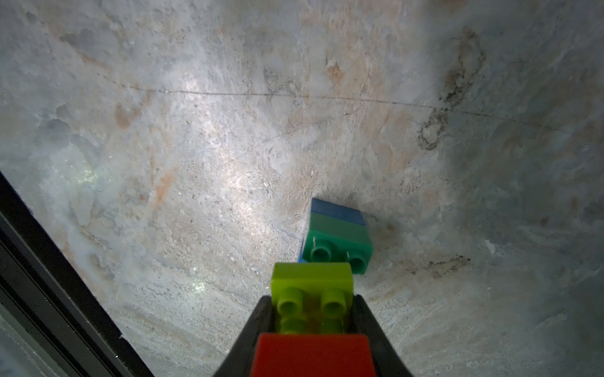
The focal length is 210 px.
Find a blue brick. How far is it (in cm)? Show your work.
Pixel: (338, 210)
Endpoints: (310, 204), (363, 218)
Apparent span = sqrt((363 - 310)^2 + (218 - 204)^2) = 55 px
Actual span: about 3.2 cm
Distance from the camera = focal length * actual span / apparent span = 210 * 3.2 / 55 = 12.2 cm
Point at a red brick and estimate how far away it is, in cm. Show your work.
Pixel: (312, 356)
Endpoints: (254, 355), (371, 355)
Apparent span = 371 - 254 = 117 px
Actual span: about 3.0 cm
Distance from the camera = focal length * actual span / apparent span = 210 * 3.0 / 117 = 5.4 cm
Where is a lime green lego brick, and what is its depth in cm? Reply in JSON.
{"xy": [312, 278], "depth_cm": 7.9}
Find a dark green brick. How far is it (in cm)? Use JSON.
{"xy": [338, 240], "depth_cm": 10.5}
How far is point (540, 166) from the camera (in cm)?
12.1
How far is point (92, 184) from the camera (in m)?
0.133
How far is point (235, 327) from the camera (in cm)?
17.1
